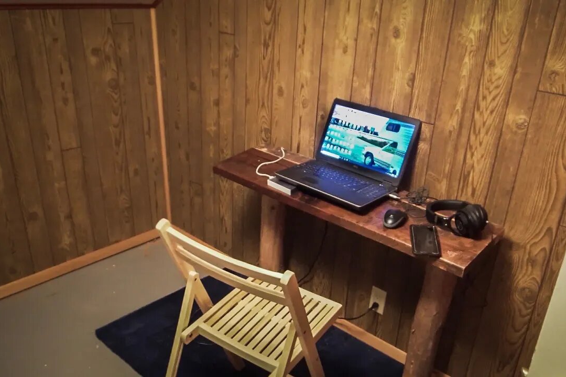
**Question:** what length is the laptop keyboard near (343, 178)
(Unit: feet) Number only.
**Answer:** 1.1

**Question:** Is the breadth of the laptop near (357, 155) smaller than 0.59 feet?
**Answer:** no

**Question:** Which is closer to where the photo was taken from, the laptop near (357, 155) or the black headphone near (460, 217)?
**Answer:** black headphone

**Question:** Can u tell how long the black headphone near (460, 217) is
(Unit: feet) Number only.
**Answer:** 0.7

